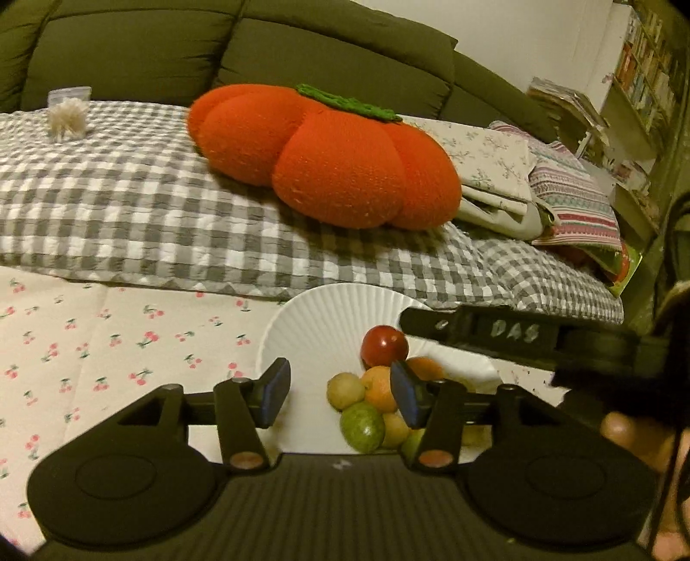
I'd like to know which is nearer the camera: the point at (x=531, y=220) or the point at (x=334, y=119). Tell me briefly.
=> Pretty sure it's the point at (x=334, y=119).
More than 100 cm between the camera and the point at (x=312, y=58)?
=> nope
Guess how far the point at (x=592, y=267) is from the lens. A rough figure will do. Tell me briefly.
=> About 68 cm from the camera.
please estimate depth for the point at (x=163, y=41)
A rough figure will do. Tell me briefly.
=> 49 cm from the camera.
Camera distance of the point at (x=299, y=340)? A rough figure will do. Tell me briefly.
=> Around 23 cm.
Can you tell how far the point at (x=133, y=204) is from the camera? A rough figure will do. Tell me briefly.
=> 25 cm from the camera.
